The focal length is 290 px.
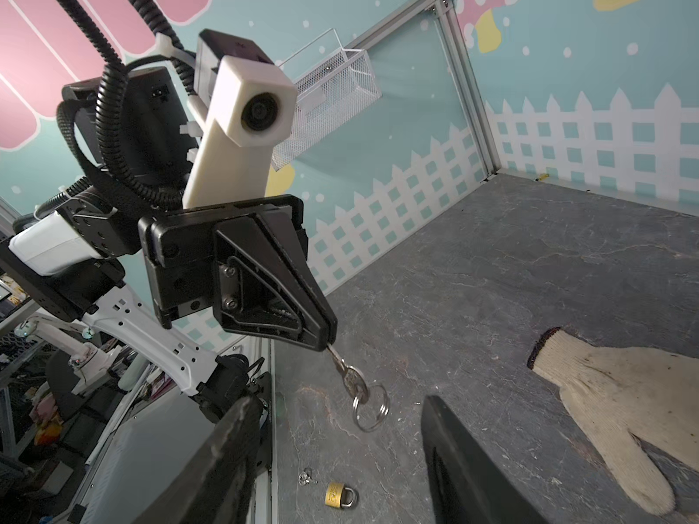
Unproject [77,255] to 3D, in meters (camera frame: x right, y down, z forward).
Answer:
(-0.284, -0.006, 0.297)

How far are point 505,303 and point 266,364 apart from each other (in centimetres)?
51.1

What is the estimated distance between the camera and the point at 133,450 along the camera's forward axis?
0.710m

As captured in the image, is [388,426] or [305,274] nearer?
[305,274]

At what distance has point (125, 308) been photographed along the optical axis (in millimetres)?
430

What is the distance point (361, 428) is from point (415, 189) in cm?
58.1

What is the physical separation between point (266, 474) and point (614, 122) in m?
0.784

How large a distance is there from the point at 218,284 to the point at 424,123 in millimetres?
723

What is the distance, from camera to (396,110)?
0.714m

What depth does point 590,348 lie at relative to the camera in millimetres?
362

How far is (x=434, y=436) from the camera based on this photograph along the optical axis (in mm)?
83

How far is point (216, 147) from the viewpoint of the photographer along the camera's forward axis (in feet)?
0.486

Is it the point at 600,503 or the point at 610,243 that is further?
the point at 610,243

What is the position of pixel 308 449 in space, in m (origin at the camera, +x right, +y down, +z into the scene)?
(-0.066, 0.277, 0.471)

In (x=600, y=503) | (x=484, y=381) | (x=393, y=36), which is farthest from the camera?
(x=393, y=36)

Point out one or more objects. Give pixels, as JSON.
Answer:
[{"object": "small key", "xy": [337, 361]}, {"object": "split ring", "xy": [385, 406]}]

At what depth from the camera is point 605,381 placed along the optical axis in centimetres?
33.1

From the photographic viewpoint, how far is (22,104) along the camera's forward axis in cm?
53.4
